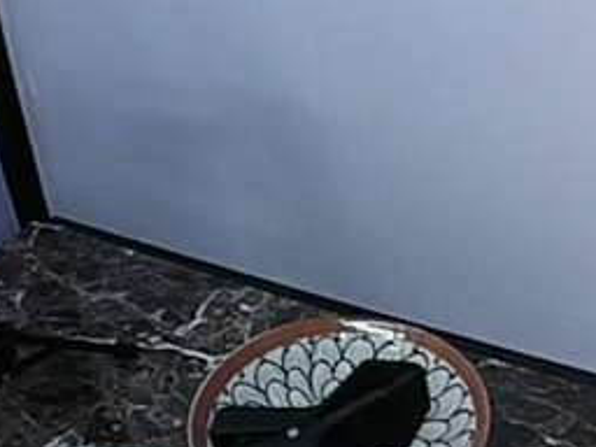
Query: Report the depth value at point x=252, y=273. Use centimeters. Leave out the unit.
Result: 77.4
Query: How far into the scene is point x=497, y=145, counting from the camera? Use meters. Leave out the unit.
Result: 0.562
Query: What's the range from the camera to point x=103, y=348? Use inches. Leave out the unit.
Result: 25.7
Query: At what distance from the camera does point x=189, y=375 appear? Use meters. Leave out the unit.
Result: 0.631
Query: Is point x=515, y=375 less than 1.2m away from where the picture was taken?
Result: yes
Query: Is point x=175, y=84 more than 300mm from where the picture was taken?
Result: yes
